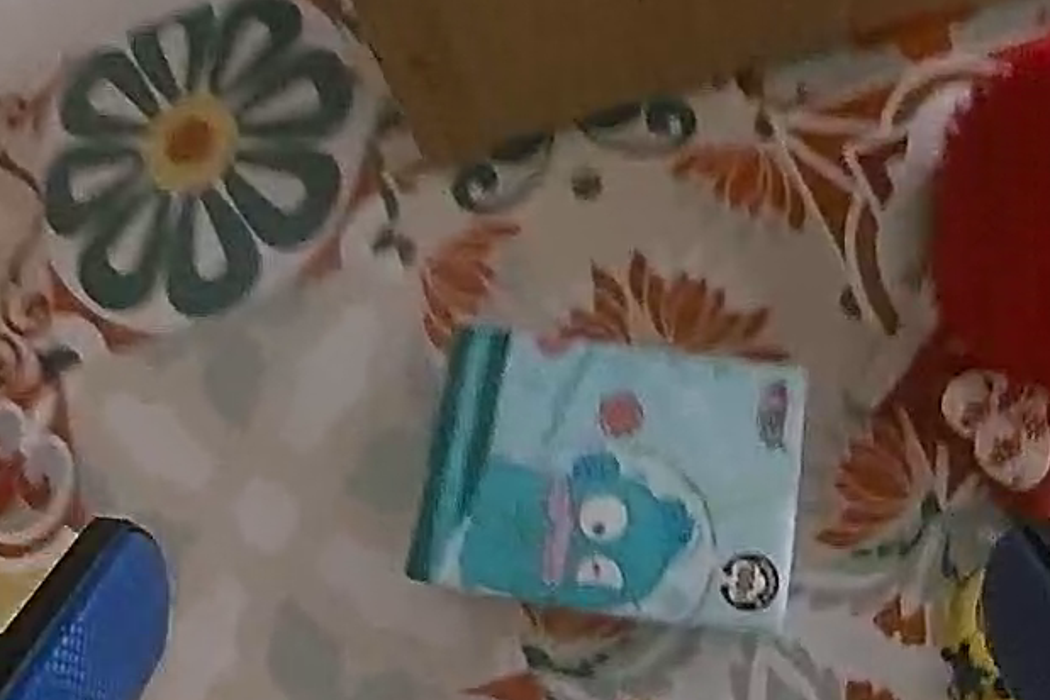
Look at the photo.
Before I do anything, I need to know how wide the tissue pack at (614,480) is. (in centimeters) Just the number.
7.0
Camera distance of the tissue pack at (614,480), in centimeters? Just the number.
18.8
